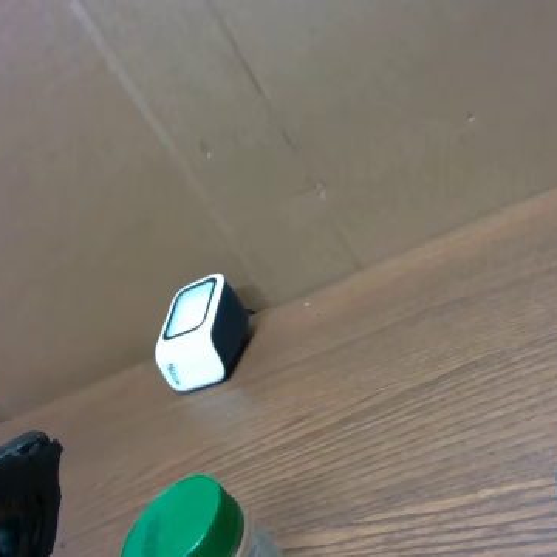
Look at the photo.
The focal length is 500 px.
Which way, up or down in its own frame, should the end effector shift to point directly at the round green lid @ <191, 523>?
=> down
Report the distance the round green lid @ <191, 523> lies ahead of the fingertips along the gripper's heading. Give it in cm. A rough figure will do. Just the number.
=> 12
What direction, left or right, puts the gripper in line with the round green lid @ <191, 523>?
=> left
